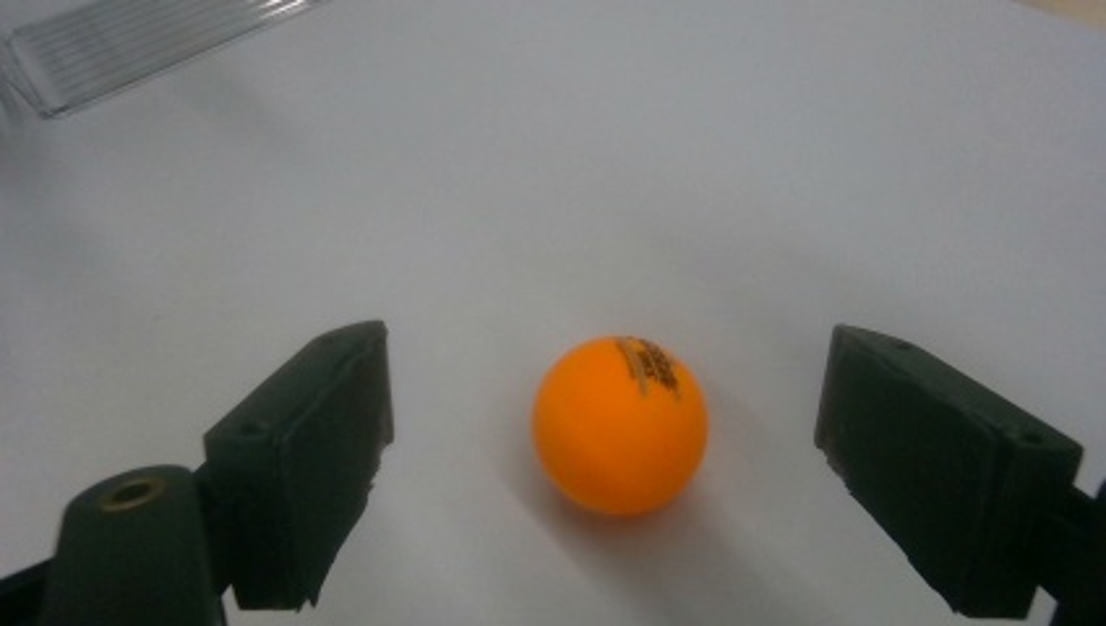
1. How much is the width of the orange ball seen at x=619, y=408 in centimetres? Round it.
4
